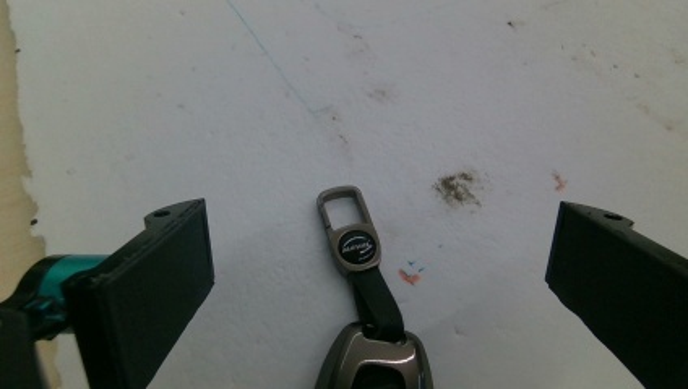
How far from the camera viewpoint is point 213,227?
15.7cm

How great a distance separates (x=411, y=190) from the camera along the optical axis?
17.3 centimetres

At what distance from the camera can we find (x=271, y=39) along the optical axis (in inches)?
8.98

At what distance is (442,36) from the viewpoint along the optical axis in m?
0.241

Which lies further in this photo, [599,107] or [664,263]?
[599,107]

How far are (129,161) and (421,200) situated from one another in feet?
0.474

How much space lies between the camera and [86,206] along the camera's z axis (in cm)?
15.8

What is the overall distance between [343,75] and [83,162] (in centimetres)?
14.5

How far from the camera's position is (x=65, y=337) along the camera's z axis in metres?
0.118

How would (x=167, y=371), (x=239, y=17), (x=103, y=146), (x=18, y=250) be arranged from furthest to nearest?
(x=239, y=17)
(x=103, y=146)
(x=18, y=250)
(x=167, y=371)

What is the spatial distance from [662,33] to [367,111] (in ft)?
0.792

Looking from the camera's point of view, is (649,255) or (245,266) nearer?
(649,255)

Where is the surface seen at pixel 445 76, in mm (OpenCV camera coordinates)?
(63, -73, 219)

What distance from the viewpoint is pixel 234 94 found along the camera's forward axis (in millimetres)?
200

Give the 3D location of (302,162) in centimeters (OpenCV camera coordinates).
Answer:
(-2.1, -1.6, 17.8)

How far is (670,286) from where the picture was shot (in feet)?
0.206

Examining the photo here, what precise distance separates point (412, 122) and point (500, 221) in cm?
7.1

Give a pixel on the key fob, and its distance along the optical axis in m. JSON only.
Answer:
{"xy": [374, 357], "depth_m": 0.117}
